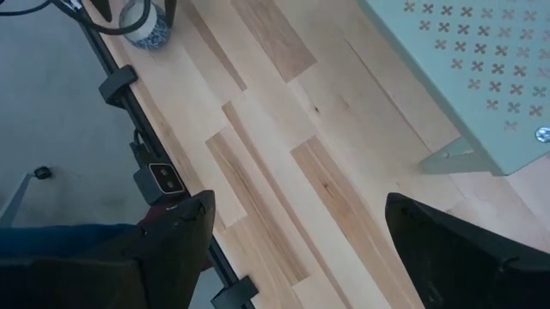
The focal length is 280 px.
Sideways and up-down adjustment to point the claw at the round blue-and-white patterned candle tin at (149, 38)? I need it in inches. No need to be exact. Left 7 inches, then up 3 inches
How deep is the round blue-and-white patterned candle tin relative to the fingertips, in the gripper's pointing direction? I need it in inches. No need to be exact. 12 inches
